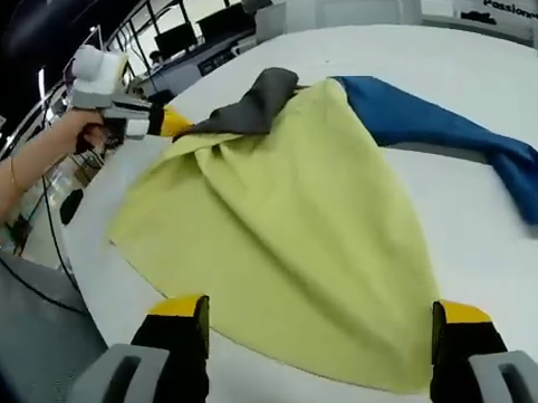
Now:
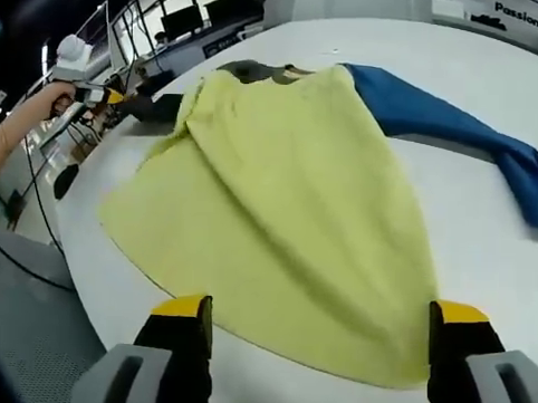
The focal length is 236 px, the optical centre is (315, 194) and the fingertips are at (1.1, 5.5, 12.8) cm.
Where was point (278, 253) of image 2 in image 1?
[281, 268]
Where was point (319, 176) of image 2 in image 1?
[317, 192]
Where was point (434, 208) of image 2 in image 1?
[431, 216]
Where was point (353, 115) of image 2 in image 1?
[347, 129]
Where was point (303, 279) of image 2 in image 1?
[306, 292]
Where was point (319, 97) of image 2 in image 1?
[314, 112]
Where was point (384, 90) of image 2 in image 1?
[376, 101]
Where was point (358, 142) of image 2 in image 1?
[353, 155]
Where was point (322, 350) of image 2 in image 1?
[327, 357]
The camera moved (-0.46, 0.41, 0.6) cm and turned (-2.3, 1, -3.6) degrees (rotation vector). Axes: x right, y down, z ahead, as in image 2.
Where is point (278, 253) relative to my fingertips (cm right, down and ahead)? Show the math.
Same point in image 1: (281, 268)
Lens distortion: small
With the camera's turn undone = (281, 268) rotated by (2.3, -1, 3.6) degrees = (273, 256)
Disparity in x = 273 - 278 = -5 px, too small to triangulate
Depth ≈ 14.7 cm
Right of the camera ≈ -2.4 cm
Down from the camera ≈ 3.8 cm
Offset = (right, down, depth) - fingertips = (-2.4, 3.8, 14.7) - (1.1, 5.5, 12.8) = (-3.5, -1.7, 1.9) cm
If I closed now, would that point be between the fingertips? no
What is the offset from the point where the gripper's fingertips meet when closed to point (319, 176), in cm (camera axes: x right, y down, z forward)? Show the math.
Same point in image 1: (317, 192)
Lens distortion: small
With the camera's turn undone = (317, 192) rotated by (2.3, -1, 3.6) degrees = (313, 183)
Disparity in y = 183 - 176 = 7 px, too small to triangulate
Depth ≈ 18.4 cm
Right of the camera = (x - centre x) × depth / focal length = (319 - 315) × 18.4 / 236 = 0.3 cm
Down from the camera = (y - centre y) × depth / focal length = (176 - 194) × 18.4 / 236 = -1.4 cm
Offset = (right, down, depth) - fingertips = (0.3, -1.4, 18.4) - (1.1, 5.5, 12.8) = (-0.8, -6.9, 5.6) cm
If I closed now, would that point be between the fingertips? no
